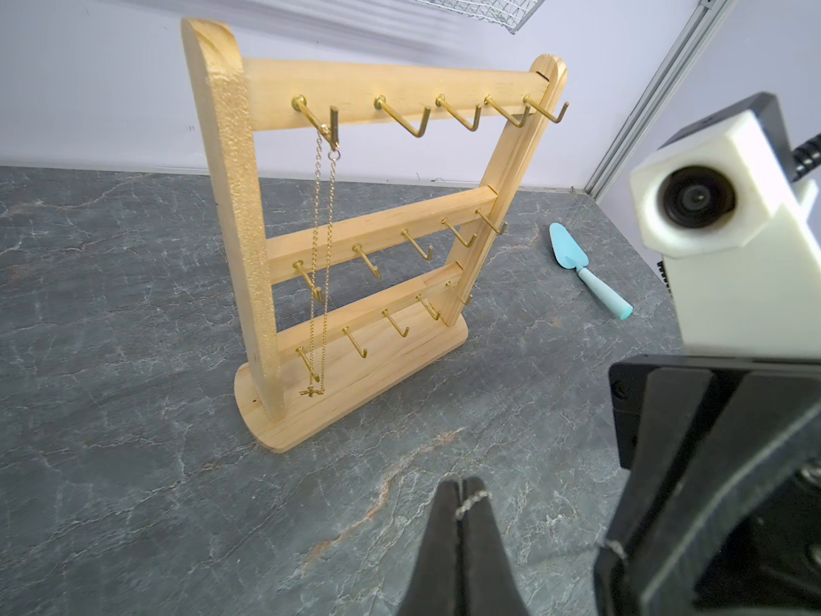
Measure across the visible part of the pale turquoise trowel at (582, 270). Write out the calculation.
Real size ≈ 18.7 cm
Opposite edges: (550, 231), (624, 319)
Size in pixels = √((624 − 550)² + (319 − 231)²) = 115 px
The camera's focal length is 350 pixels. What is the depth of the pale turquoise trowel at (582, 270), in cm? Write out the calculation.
Distance = focal length × real size ÷ size in pixels = 350 × 18.7 ÷ 115 = 56.9 cm
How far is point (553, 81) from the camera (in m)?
0.245
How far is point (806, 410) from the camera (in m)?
0.084
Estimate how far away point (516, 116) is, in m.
0.262
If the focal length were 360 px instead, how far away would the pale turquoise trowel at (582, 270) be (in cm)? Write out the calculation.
Distance = focal length × real size ÷ size in pixels = 360 × 18.7 ÷ 115 = 58.5 cm
